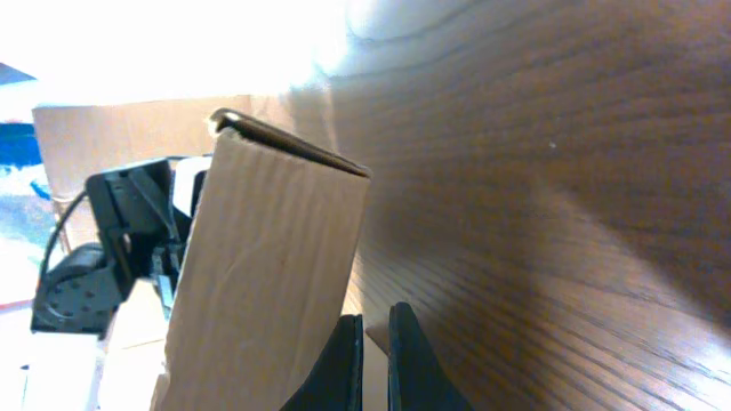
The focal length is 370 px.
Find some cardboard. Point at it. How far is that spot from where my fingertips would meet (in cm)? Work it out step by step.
Where the fingertips would meet: at (361, 340), depth ≈ 9.5 cm
Cardboard: at (272, 240), depth ≈ 8.9 cm
Ahead = object depth − fingertip depth = 8.9 − 9.5 = -0.6 cm
Right of the fingertips ≈ -2.1 cm
Down from the fingertips ≈ -2.6 cm
Total distance = √(ahead² + right² + down²) = √((-0.6)² + (-2.1)² + (-2.6)²) = 3.4 cm
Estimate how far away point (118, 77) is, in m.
0.672
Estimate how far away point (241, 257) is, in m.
0.086
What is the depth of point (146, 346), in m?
0.980
